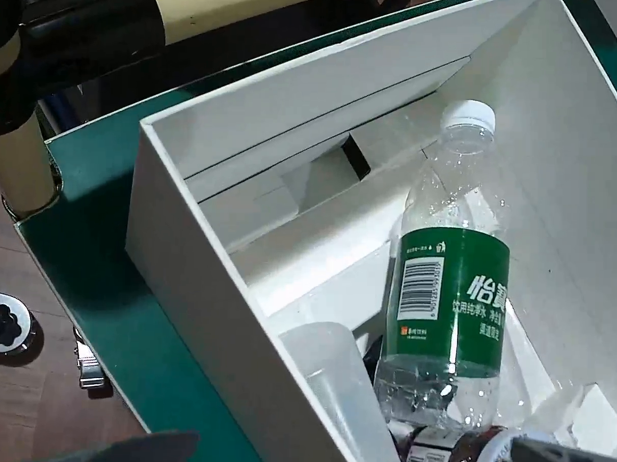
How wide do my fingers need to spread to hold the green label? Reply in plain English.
Approximately 0.056 m.
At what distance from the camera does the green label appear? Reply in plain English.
0.238 m or so.
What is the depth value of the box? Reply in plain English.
Estimated at 0.252 m.
